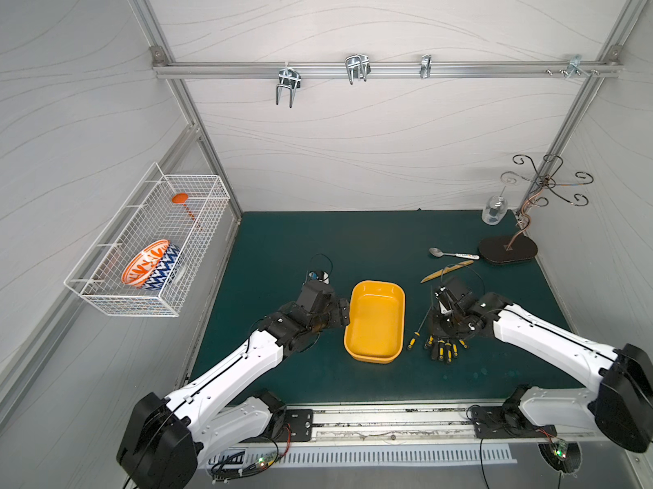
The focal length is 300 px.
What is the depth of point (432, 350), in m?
0.860
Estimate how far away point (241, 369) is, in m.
0.487
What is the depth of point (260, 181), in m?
1.150
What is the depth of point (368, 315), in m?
0.934
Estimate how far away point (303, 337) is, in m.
0.580
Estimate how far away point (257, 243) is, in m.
1.121
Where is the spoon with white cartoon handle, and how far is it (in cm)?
(432, 251), 109.5 cm
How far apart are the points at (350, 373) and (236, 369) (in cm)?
42.3
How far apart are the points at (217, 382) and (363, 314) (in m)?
0.536
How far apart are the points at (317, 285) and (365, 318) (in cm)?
33.8
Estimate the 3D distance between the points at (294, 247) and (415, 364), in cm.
57.9
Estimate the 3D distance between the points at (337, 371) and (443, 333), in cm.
32.4
